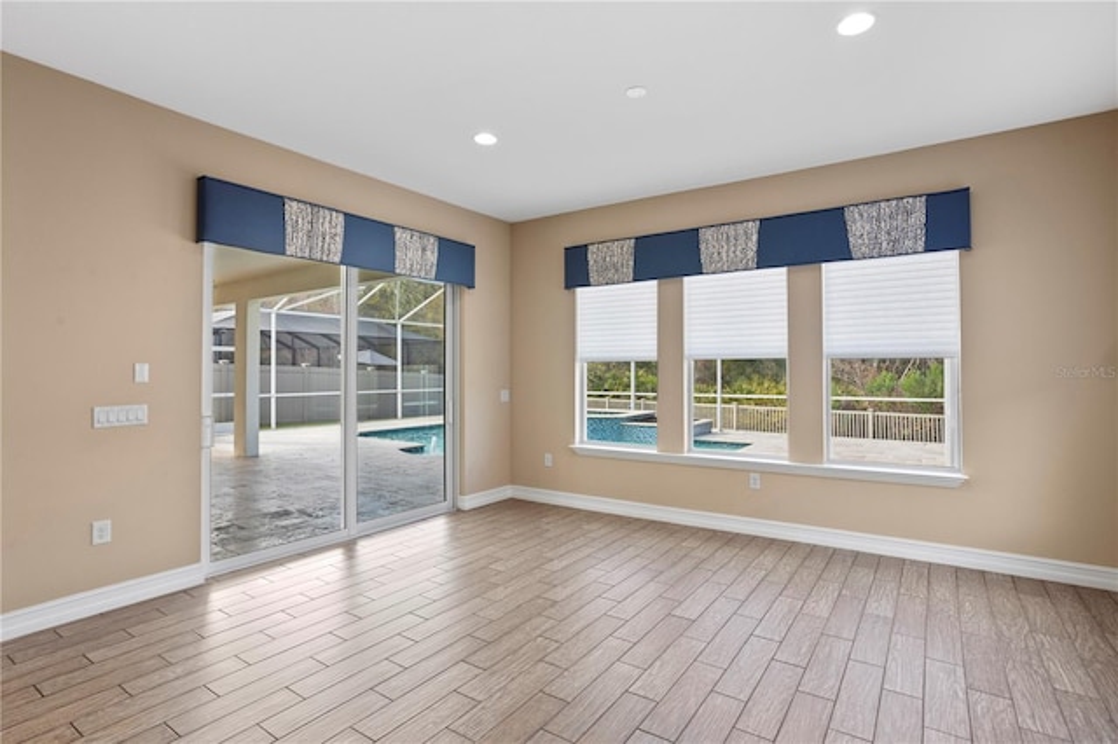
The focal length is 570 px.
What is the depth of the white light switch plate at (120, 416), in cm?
327.7
